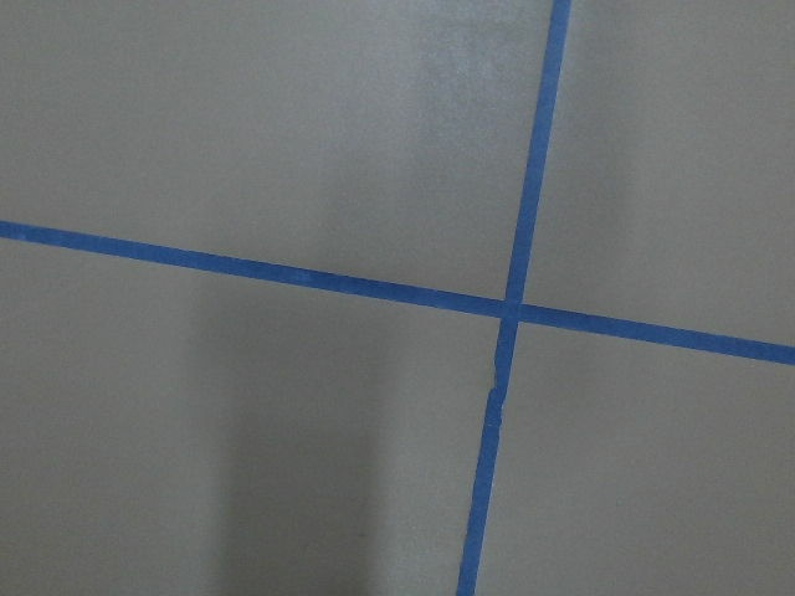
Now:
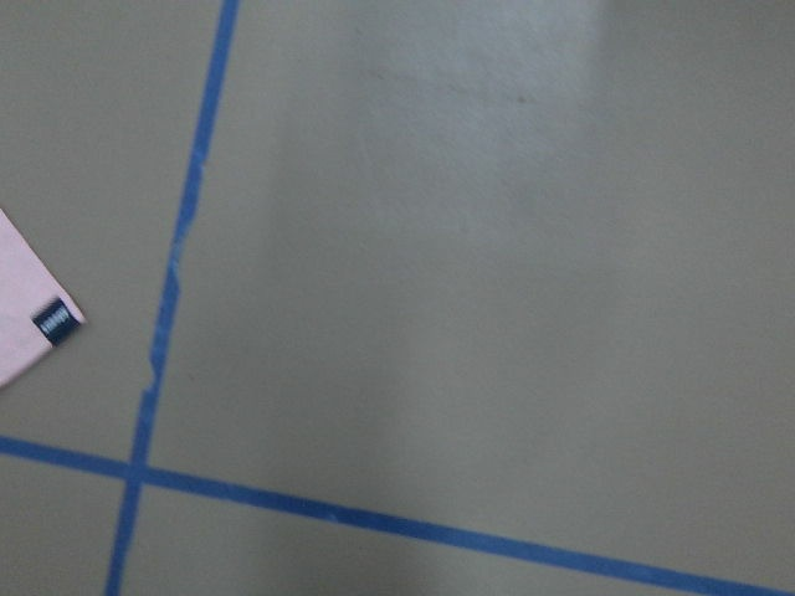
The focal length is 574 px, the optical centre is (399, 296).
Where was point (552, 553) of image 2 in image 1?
[230, 268]
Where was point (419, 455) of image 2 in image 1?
[105, 182]
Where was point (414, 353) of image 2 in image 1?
[100, 87]
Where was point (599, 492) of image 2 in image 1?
[273, 210]
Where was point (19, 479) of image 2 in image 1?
out of view
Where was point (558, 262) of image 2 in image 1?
out of view
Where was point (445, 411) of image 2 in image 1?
[129, 140]
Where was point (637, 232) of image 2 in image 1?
out of view
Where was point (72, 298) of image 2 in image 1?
out of view
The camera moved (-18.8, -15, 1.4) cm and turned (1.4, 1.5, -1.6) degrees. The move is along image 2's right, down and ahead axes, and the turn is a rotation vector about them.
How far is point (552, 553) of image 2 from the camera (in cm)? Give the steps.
In image 1: (230, 268)
Lens distortion: small
Without the rotation = (230, 268) rotated by (-1.4, -1.5, 1.6) degrees = (214, 277)
Disparity in x = 214 - 552 = -338 px
Pixels from centre = 214 - 399 = -185 px
Depth = (focal length * move right - pixels from centre * move ahead) / disparity = (574 * (-18.8) - (-185) * 1.4) / (-338) = (-10791.2 - (-259)) / (-338) = -10532.2 / (-338) = 31.2 cm
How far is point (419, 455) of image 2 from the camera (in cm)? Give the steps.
In image 1: (105, 182)
Lens distortion: small
Without the rotation = (105, 182) rotated by (-1.4, -1.5, 1.6) degrees = (90, 187)
Disparity in x = 90 - 419 = -329 px
Pixels from centre = 90 - 399 = -309 px
Depth = (focal length * move right - pixels from centre * move ahead) / disparity = (574 * (-18.8) - (-309) * 1.4) / (-329) = (-10791.2 - (-432.6)) / (-329) = -10358.6 / (-329) = 31.5 cm
